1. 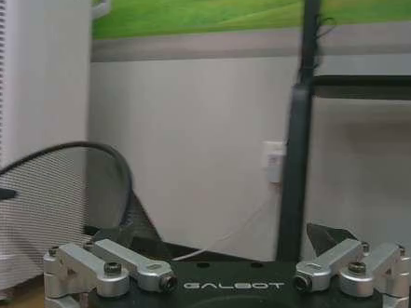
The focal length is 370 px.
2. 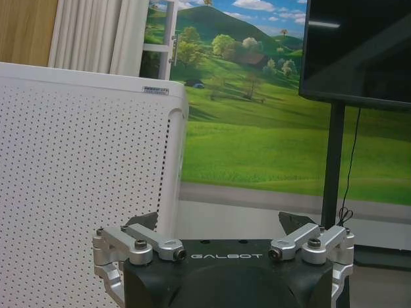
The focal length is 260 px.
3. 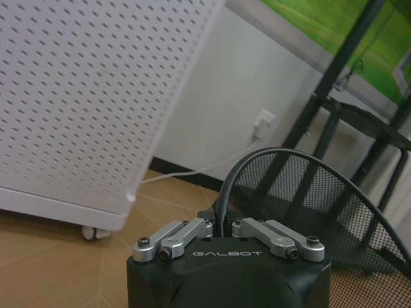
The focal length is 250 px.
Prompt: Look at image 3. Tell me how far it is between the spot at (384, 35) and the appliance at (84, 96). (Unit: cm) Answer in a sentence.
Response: My estimate is 129.6 cm.

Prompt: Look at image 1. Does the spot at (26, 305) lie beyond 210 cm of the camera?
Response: no

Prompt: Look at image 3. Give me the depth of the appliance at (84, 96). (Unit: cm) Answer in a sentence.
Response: It's 39.5 cm away.

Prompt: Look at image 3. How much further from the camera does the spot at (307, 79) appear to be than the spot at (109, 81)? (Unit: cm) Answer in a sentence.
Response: Depth difference is 69.1 cm.

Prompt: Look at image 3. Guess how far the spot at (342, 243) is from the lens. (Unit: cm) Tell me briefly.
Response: About 108.6 cm from the camera.

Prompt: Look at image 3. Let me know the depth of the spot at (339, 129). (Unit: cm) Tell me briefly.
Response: Close to 124.2 cm.

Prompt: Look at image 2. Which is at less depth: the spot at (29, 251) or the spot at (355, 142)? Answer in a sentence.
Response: The spot at (29, 251) is nearer the lens.

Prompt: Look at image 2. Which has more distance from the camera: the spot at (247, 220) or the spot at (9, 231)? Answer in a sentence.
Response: My answer is the spot at (247, 220).

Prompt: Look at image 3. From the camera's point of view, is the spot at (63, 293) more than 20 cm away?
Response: yes

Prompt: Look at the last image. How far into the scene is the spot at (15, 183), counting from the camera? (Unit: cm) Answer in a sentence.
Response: It's roughly 41.3 cm from the lens.

